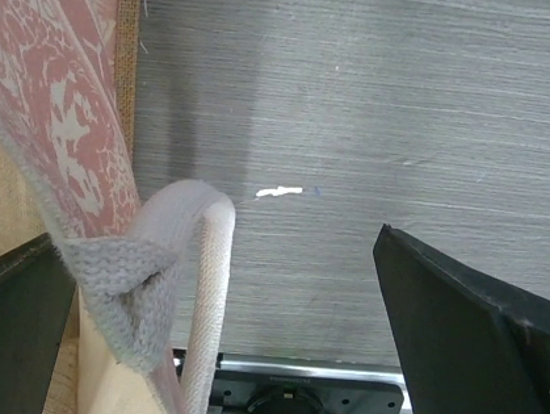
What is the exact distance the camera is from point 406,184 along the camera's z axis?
0.362 m

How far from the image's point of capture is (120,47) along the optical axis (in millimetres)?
295

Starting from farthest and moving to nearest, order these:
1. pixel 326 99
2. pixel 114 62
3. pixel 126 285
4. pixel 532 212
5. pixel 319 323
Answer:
pixel 319 323
pixel 532 212
pixel 326 99
pixel 114 62
pixel 126 285

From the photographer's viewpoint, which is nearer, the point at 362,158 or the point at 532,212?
the point at 362,158

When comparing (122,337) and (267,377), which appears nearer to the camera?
(122,337)

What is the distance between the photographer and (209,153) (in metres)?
0.338

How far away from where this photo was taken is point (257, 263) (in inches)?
15.14

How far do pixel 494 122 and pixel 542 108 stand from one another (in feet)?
0.104

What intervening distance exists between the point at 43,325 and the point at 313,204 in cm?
25.8

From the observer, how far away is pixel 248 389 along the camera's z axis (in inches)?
17.28

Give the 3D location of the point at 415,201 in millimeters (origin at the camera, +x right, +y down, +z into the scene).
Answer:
(98, -4, 370)

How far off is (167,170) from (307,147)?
95 millimetres

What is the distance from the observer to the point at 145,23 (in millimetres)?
293

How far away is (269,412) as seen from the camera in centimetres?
42.0

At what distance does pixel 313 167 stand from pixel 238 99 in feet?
0.228

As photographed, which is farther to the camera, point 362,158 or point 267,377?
point 267,377

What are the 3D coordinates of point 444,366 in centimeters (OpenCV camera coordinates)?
(3.3, 3.1, 10.7)

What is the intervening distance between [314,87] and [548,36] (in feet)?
0.474

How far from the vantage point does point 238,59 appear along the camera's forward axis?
31.0cm

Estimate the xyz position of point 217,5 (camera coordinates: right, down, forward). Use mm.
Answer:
(-34, -117, 293)

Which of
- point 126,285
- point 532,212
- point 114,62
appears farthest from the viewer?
point 532,212

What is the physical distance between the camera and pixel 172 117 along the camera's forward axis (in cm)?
32.4

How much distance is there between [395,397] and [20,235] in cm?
33.1
